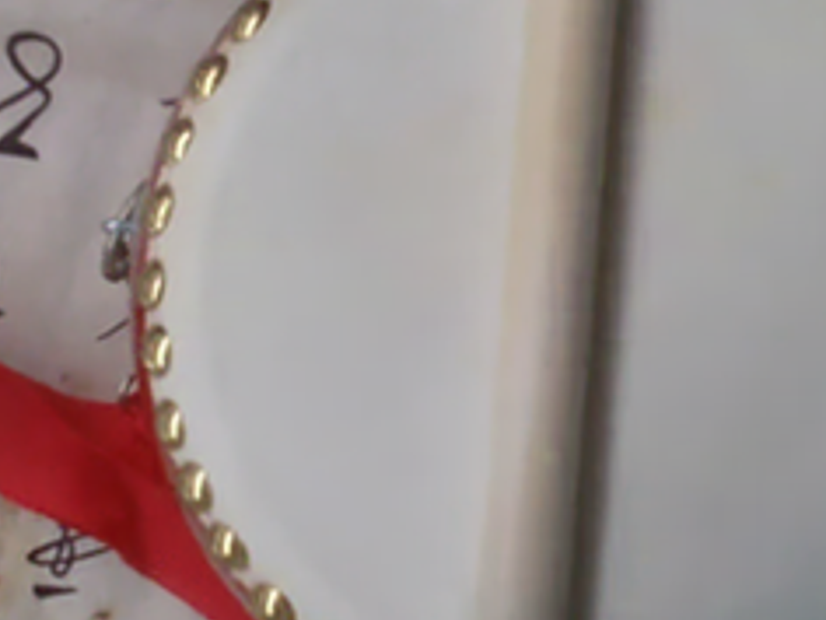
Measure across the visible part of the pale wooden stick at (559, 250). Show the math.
True span ≈ 1.5 cm
Edges: (510, 247), (597, 253)
Span in pixels = √((597 − 510)² + (253 − 247)²) = 87 px
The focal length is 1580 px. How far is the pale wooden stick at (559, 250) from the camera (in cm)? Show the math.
Depth = focal length × true span / span in pixels = 1580 × 1.5 / 87 = 27.2 cm
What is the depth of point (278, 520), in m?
0.27
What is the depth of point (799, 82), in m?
0.27
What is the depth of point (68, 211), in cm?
37.6
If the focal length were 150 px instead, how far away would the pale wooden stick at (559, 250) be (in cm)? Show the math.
Depth = focal length × true span / span in pixels = 150 × 1.5 / 87 = 2.6 cm
